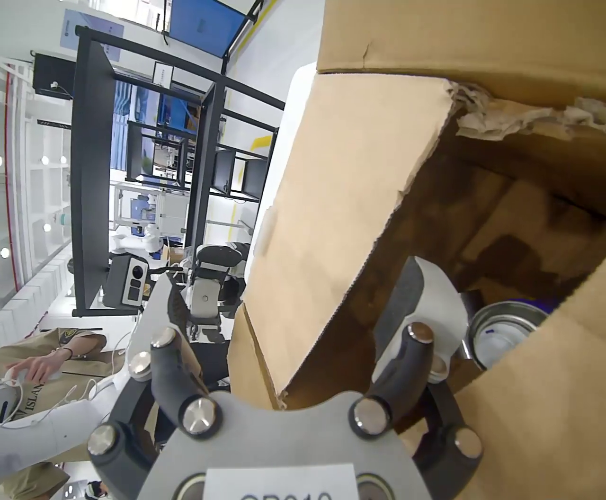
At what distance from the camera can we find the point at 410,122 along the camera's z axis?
0.094 metres

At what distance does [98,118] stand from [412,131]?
0.879m

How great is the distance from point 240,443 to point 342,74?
17.7 cm

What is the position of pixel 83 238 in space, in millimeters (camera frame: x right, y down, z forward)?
(-574, -23, 604)

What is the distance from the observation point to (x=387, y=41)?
3.88 inches

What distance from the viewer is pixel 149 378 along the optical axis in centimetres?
7.6

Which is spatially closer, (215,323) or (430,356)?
(430,356)

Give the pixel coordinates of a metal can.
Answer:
(502,331)

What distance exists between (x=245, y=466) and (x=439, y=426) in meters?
0.064

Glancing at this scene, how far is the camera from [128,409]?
6.9 centimetres

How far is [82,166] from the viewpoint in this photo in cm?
55.6

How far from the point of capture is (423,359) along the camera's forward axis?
0.065m

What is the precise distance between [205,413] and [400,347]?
5.7cm

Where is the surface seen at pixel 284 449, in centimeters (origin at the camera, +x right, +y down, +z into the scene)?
(-0.2, 4.9, 5.4)

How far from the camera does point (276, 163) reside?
24.53 inches

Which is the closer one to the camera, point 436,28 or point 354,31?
point 436,28

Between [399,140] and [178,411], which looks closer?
[178,411]

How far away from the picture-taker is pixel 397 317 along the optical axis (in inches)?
3.26
